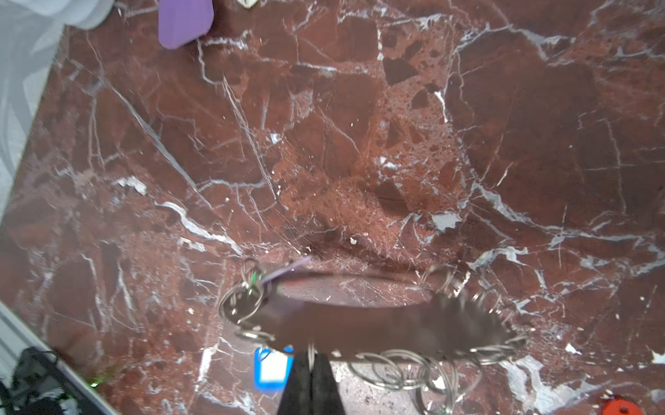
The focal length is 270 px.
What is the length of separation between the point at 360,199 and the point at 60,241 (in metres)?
0.40

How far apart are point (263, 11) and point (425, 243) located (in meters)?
0.27

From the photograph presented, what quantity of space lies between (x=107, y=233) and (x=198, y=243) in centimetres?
13.6

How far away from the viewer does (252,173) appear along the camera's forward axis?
275 mm

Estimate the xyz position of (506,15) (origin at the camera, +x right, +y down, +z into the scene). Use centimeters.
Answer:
(13.9, -14.6, 23.6)

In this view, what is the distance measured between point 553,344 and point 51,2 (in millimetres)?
580

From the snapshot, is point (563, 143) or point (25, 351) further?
point (25, 351)

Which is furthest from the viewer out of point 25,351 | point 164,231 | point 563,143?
point 25,351

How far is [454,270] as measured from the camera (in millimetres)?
232

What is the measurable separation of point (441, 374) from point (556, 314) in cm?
9.4

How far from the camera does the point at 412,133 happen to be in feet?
0.81

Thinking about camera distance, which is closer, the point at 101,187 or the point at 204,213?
the point at 204,213

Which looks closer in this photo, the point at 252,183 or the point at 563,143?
the point at 563,143

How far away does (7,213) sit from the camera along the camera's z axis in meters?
0.35

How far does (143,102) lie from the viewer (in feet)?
1.02

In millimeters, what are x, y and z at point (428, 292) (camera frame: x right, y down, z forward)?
(78, 67, 235)

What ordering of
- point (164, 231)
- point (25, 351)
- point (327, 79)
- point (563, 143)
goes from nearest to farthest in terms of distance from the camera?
point (563, 143) < point (327, 79) < point (164, 231) < point (25, 351)

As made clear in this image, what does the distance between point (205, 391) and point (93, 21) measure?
0.45 m

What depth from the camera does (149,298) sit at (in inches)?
11.48

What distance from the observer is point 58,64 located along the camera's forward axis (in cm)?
34.7

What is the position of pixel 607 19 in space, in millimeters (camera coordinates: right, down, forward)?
(201, -130, 223)

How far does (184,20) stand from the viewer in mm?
285

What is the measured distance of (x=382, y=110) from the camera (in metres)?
0.25
